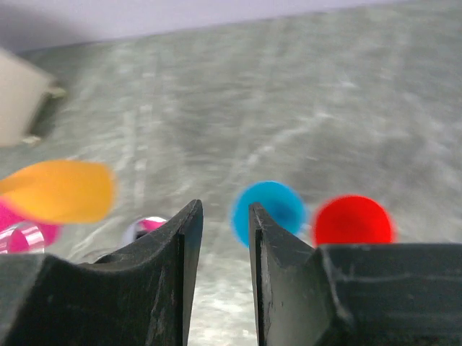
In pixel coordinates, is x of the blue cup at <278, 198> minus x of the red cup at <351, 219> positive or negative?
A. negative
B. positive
A.
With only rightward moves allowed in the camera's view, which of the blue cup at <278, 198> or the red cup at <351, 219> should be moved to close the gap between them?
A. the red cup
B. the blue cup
B.
